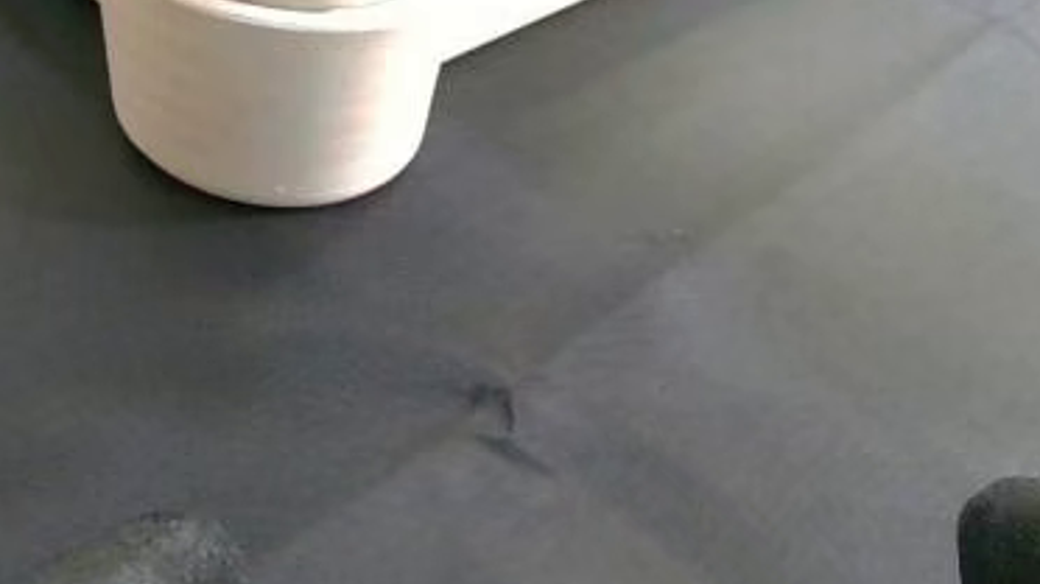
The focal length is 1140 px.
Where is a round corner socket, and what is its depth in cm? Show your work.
Pixel: (275, 107)
Endpoints: (102, 8), (418, 145)
Apparent span = sqrt((418 - 102)**2 + (145 - 8)**2) = 344 px
Physical span ~ 6.1 cm
Depth = focal length * physical span / apparent span = 1140 * 6.1 / 344 = 20.2 cm
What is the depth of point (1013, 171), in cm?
28.8
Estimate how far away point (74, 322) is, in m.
0.188
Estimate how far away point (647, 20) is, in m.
0.293
